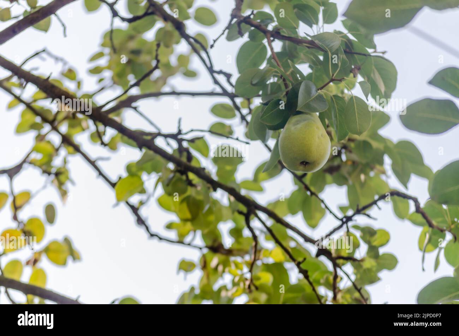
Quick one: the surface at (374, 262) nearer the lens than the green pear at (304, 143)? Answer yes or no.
no
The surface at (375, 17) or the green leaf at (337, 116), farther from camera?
green leaf at (337, 116)
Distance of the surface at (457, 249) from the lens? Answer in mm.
823
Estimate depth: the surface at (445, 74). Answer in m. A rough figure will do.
0.66
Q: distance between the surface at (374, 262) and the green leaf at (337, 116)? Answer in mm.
335
